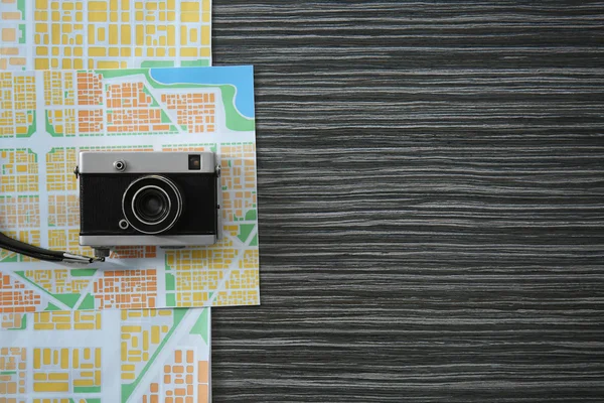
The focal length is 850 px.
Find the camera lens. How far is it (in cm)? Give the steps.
Location: (152, 205)
Opposite edges: (123, 211), (181, 197)
Apparent span = sqrt((181 - 123)^2 + (211 - 197)^2) = 60 px
True span: about 4.8 cm
Depth = focal length * true span / apparent span = 850 * 4.8 / 60 = 68.0 cm
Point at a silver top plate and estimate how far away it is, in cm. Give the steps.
Location: (144, 162)
Opposite edges: (79, 162), (214, 162)
Apparent span = 214 - 79 = 135 px
True span: about 11.0 cm
Depth = focal length * true span / apparent span = 850 * 11.0 / 135 = 69.3 cm
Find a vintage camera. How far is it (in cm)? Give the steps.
Location: (148, 199)
Opposite edges: (80, 200), (218, 197)
Apparent span = sqrt((218 - 80)^2 + (200 - 197)^2) = 138 px
True span: about 11.3 cm
Depth = focal length * true span / apparent span = 850 * 11.3 / 138 = 69.6 cm
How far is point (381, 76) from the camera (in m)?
0.724
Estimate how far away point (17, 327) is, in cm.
70.7
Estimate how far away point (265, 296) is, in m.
0.717
